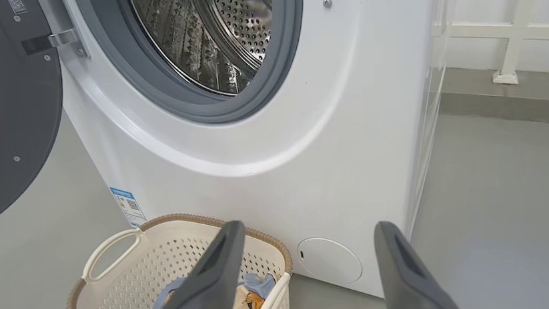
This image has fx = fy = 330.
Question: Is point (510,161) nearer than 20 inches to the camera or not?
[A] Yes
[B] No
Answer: B

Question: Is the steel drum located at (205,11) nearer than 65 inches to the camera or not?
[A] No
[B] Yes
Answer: B

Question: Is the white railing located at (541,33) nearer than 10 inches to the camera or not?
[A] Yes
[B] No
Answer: B

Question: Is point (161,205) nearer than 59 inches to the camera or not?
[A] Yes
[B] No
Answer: A

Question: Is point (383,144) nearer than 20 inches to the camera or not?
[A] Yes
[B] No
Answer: A

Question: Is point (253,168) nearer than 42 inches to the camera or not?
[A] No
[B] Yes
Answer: B

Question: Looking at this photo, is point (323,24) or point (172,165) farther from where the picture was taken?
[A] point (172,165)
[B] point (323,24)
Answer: A

